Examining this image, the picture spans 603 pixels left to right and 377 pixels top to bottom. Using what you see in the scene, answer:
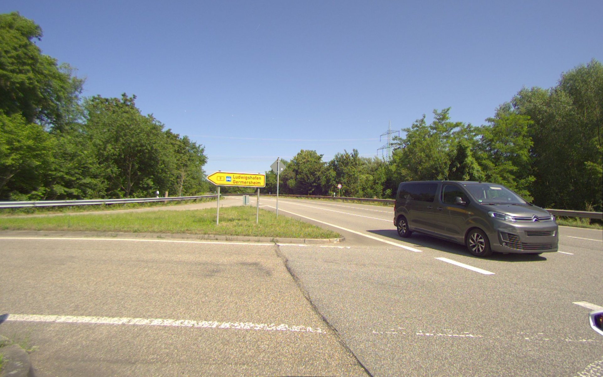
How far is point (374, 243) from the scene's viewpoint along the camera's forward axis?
8.91 meters

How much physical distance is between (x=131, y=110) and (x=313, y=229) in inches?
1065

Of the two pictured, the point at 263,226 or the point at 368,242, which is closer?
the point at 368,242

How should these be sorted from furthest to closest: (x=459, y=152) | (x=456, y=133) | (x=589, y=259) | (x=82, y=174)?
(x=456, y=133) → (x=459, y=152) → (x=82, y=174) → (x=589, y=259)

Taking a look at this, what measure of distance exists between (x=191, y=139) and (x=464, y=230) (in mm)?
78872

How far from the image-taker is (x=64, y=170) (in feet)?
81.6

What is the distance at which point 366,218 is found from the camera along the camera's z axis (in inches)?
656

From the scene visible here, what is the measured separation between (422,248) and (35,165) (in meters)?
28.9

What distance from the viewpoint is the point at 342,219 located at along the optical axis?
1581cm

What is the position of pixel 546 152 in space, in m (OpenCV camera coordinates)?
(23.40, -3.54, 29.83)

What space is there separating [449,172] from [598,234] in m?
18.5

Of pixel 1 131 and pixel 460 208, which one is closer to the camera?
pixel 460 208

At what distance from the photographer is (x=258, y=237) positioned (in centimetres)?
915

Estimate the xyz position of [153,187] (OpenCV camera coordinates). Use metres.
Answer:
(-15.40, -0.31, 31.72)

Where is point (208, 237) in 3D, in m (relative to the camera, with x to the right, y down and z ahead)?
(-2.85, 1.34, 9.21)

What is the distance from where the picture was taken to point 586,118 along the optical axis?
29.1m

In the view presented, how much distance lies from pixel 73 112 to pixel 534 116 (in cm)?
5466

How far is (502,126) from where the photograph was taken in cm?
3051

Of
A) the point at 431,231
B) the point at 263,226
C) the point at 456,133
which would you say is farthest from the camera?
the point at 456,133

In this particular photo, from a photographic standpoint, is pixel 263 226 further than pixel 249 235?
Yes

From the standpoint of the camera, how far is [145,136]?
31.5 meters

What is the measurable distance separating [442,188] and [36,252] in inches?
394

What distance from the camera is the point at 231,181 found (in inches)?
477
